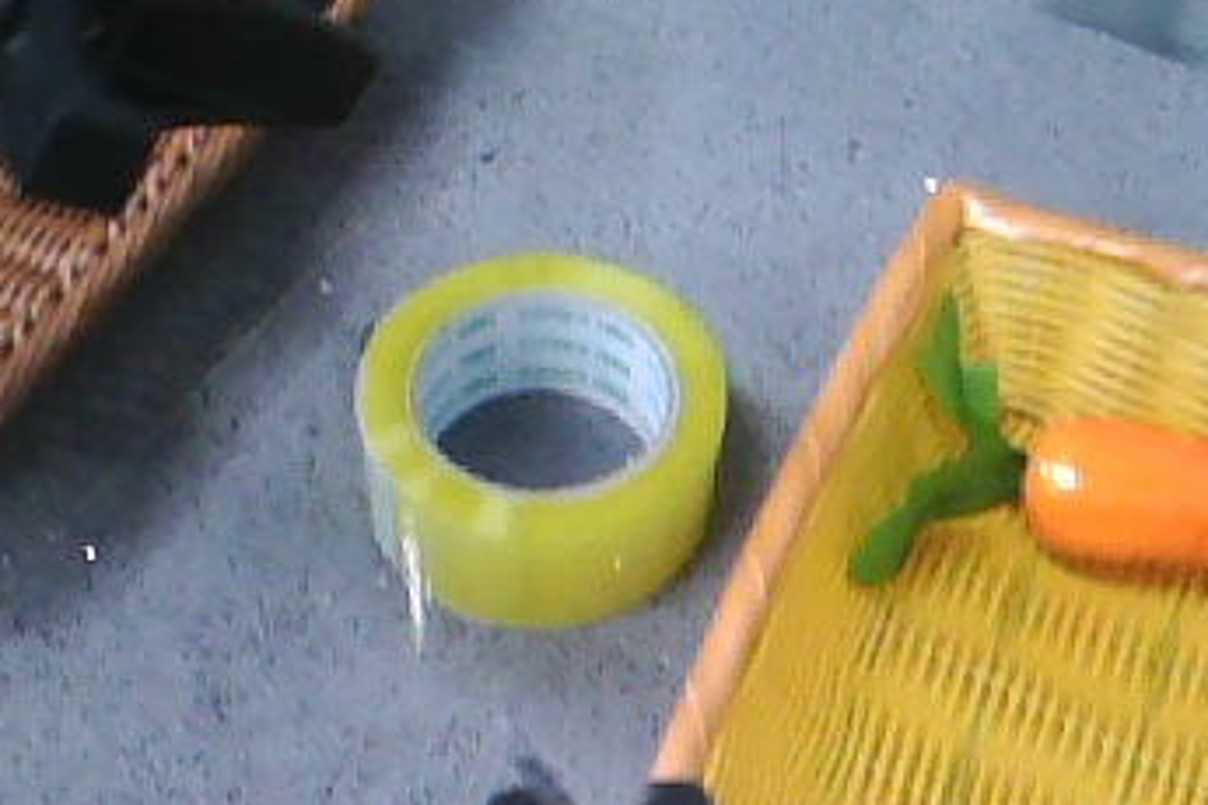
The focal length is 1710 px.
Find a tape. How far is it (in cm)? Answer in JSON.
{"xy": [568, 323], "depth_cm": 54.7}
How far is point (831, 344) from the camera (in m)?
0.584
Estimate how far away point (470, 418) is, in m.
0.563
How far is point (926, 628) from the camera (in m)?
0.502
